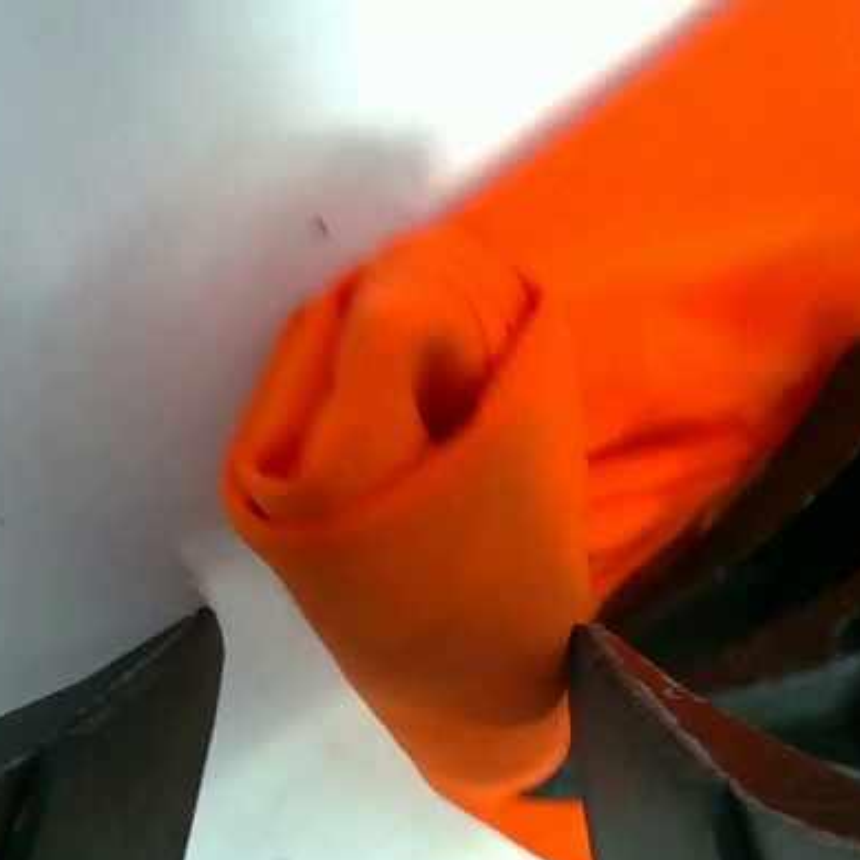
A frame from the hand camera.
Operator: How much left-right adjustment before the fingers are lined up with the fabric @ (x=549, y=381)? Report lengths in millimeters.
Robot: right: 24
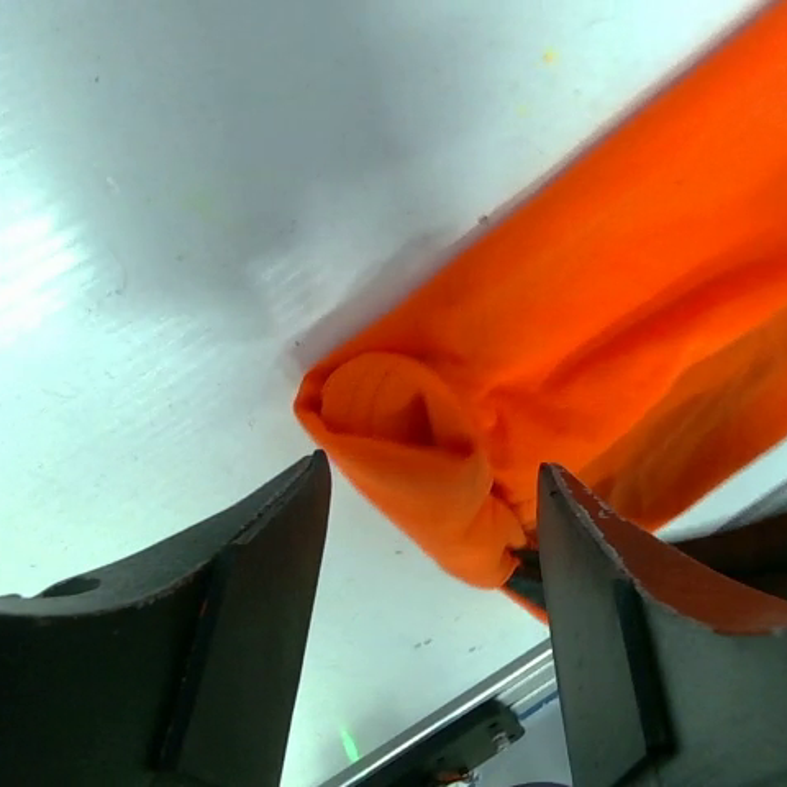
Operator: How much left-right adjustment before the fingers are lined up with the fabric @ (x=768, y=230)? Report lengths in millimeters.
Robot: right: 111
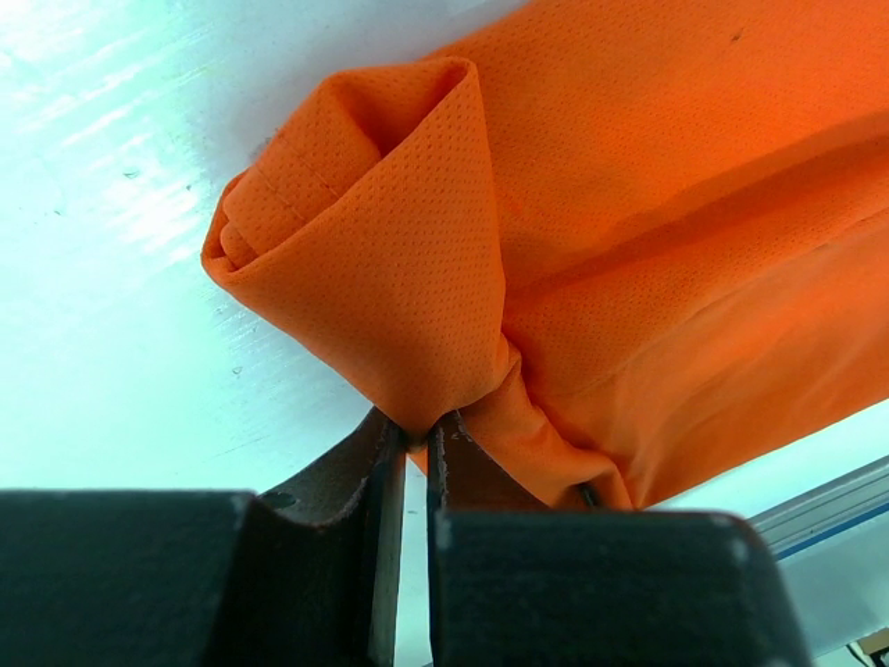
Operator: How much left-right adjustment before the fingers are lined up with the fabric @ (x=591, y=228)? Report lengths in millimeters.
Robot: right: 44
